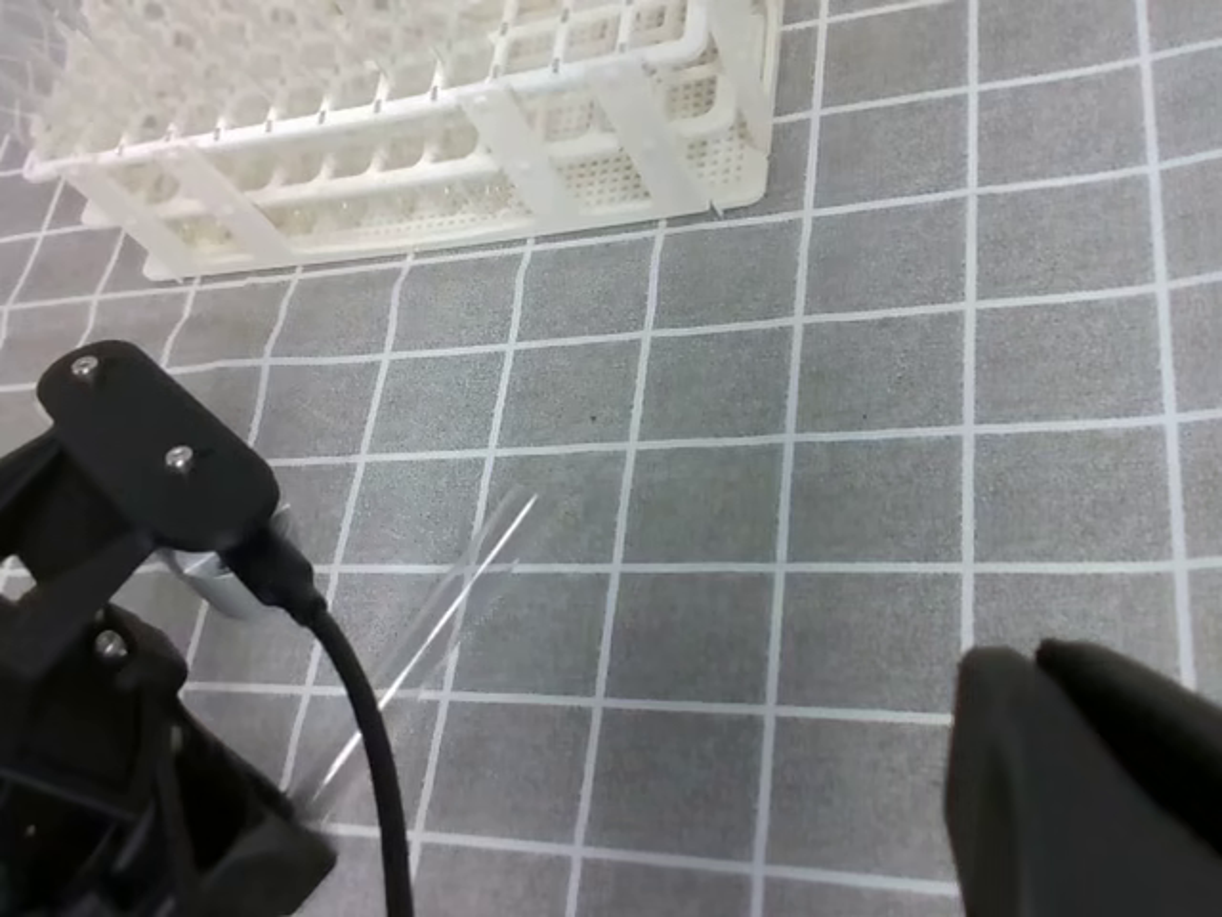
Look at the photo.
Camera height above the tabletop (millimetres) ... 292
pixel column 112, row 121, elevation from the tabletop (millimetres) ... 69
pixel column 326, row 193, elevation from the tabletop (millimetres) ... 33
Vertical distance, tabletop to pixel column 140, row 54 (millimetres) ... 79
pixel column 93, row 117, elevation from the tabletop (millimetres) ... 70
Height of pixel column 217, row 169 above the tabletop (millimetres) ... 52
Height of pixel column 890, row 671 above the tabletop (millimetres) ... 0
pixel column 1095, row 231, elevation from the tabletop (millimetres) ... 0
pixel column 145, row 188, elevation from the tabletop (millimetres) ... 48
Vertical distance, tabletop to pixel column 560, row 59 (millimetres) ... 68
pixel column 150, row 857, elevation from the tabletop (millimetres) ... 90
